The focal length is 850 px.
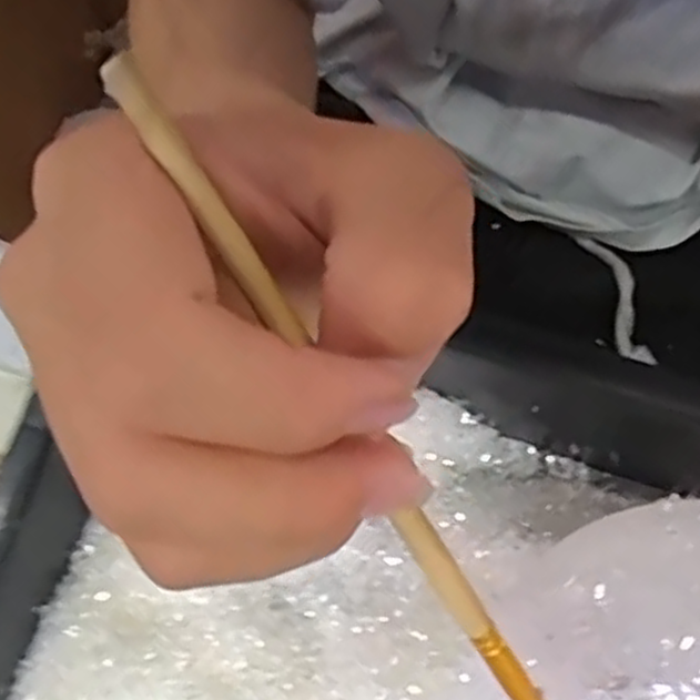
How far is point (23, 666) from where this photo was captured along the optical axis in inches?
10.91

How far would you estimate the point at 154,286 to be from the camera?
0.119 metres

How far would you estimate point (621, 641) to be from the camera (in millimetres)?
207

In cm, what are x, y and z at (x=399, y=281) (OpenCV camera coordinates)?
(0.8, -1.1, 13.2)

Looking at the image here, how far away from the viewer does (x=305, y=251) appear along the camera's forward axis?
0.156m

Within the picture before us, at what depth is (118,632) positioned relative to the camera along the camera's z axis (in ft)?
0.958

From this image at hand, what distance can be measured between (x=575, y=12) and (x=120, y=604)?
0.288 meters

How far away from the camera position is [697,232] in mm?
490

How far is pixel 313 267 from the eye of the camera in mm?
158

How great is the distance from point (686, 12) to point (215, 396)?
0.959 feet

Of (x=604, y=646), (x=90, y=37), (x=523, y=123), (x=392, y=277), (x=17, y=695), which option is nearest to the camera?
(x=392, y=277)

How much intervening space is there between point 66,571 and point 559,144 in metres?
0.319

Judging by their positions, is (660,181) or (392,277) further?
(660,181)

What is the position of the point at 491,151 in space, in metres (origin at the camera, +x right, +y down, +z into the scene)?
(0.073, -0.103, 0.447)

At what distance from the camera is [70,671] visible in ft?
0.930

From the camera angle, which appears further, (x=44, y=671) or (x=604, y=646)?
(x=44, y=671)

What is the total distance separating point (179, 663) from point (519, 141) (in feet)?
0.998

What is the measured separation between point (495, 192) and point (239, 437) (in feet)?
1.258

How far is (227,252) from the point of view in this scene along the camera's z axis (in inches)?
5.55

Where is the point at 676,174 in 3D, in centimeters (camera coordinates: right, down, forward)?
(17.3, -9.3, 45.9)

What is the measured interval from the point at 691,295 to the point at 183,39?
0.304 meters

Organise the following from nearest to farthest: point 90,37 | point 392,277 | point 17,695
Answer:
point 392,277
point 17,695
point 90,37
